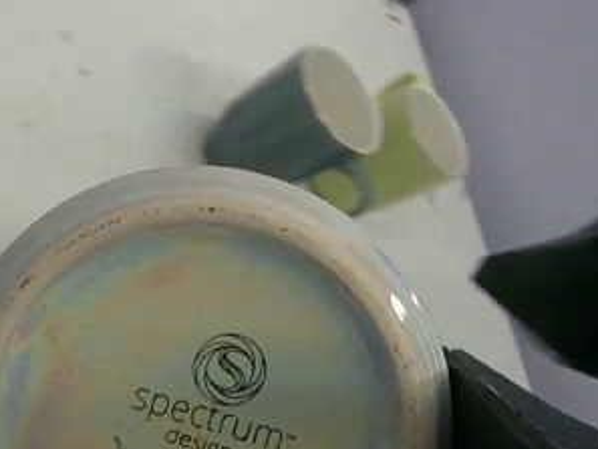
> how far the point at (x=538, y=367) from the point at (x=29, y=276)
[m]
0.872 meters
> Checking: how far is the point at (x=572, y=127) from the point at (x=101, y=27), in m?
0.579 meters
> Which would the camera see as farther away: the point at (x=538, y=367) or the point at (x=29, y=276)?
The point at (x=538, y=367)
